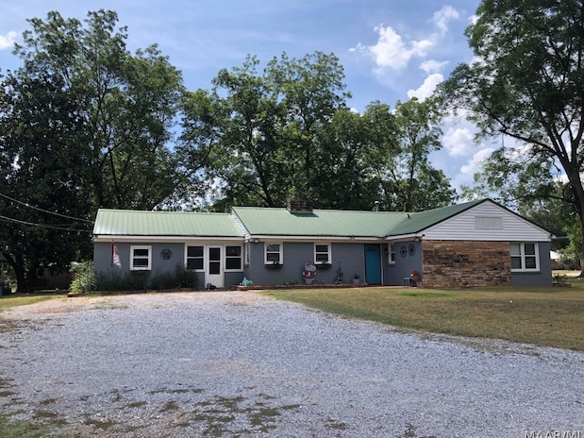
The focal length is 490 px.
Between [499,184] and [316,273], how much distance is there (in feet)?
60.8

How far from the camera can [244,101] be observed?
37.4 meters

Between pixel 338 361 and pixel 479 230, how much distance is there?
56.5 ft

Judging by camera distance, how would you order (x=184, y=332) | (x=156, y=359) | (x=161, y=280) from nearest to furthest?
(x=156, y=359) < (x=184, y=332) < (x=161, y=280)

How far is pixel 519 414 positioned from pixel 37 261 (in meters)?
31.1

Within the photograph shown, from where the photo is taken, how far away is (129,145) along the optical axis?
116 ft

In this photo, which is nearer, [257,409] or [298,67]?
[257,409]

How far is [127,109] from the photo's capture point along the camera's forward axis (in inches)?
1389

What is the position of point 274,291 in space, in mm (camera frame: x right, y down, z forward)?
(-693, 2793, 19158)

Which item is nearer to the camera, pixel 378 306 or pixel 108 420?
pixel 108 420

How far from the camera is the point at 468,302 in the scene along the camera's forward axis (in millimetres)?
14321

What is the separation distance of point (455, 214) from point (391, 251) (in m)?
3.70

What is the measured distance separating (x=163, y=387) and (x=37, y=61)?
33.1m

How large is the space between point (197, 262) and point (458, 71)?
21.6 metres

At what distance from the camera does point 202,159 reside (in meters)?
38.2

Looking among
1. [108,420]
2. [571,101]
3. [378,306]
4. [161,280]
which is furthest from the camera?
[571,101]

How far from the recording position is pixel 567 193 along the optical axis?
112ft

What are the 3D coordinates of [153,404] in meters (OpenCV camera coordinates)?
(-1.38, 1.84, 4.93)

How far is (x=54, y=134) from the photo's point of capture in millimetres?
30871

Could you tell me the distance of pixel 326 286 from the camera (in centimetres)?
2170

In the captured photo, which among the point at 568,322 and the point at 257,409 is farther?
the point at 568,322

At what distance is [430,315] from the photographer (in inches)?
457

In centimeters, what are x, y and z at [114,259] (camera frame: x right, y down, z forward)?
(-717, 162, 2004)
